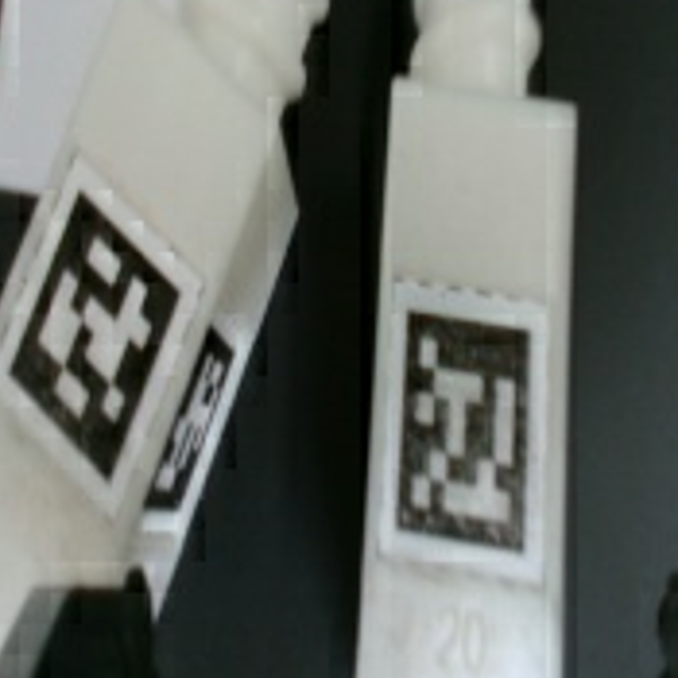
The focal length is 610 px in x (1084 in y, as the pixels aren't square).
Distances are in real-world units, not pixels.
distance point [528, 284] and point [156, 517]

65 millimetres.

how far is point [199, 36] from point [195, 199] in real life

17 millimetres.

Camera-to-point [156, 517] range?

105 millimetres.

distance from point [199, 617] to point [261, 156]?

55 millimetres.

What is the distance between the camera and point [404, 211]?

96 millimetres.

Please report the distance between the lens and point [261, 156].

99 millimetres.

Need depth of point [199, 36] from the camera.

104 millimetres.

